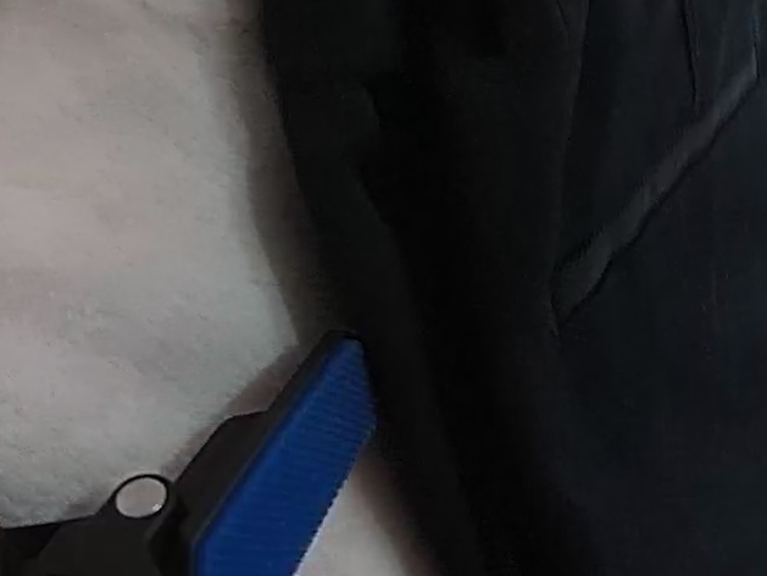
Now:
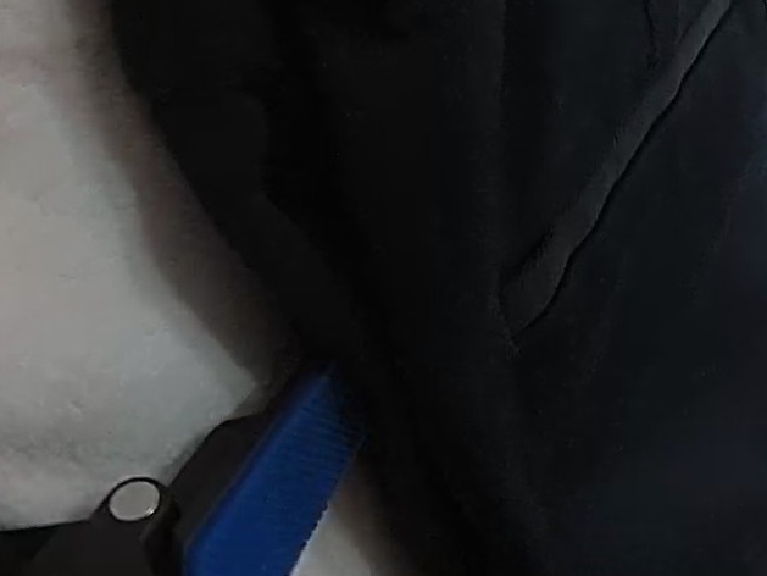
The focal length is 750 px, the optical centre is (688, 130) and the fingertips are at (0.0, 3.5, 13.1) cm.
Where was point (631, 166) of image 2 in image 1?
[668, 195]
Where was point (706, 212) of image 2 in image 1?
[727, 261]
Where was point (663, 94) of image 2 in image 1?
[699, 138]
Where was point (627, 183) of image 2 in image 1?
[663, 209]
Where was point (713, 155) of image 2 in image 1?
[738, 203]
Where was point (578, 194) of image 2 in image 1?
[621, 209]
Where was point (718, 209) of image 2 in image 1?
[737, 261]
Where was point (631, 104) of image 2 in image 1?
[671, 140]
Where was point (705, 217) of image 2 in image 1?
[725, 266]
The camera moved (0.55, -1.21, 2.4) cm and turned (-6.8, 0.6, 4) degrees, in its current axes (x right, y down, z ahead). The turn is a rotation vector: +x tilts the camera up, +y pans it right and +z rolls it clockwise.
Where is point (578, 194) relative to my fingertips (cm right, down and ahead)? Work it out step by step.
Match in image 1: (621, 209)
Lens distortion: small
With the camera's turn undone = (621, 209) rotated by (6.8, -0.6, -4) degrees = (616, 125)
Shift in y = 125 − 194 = -69 px
Pixels from centre = 125 − 130 = -5 px
Depth = (focal length × move down − pixels from centre × move ahead) ÷ shift = (750 × (-1.21) − (-5) × 2.4) ÷ (-69) = (-907.5 − (-12)) ÷ (-69) = -895.5 ÷ (-69) = 13.0 cm
Right of the camera = (x − centre x) × depth ÷ focal length = (578 − 688) × 13.0 ÷ 750 = -1.9 cm
Down from the camera = (y − centre y) × depth ÷ focal length = (194 − 130) × 13.0 ÷ 750 = 1.1 cm
From the fingertips = (right, down, depth) − fingertips = (-1.9, 1.1, 13.0) − (0.0, 3.5, 13.1) = (-1.9, -2.4, -0.1) cm
Between the fingers? no
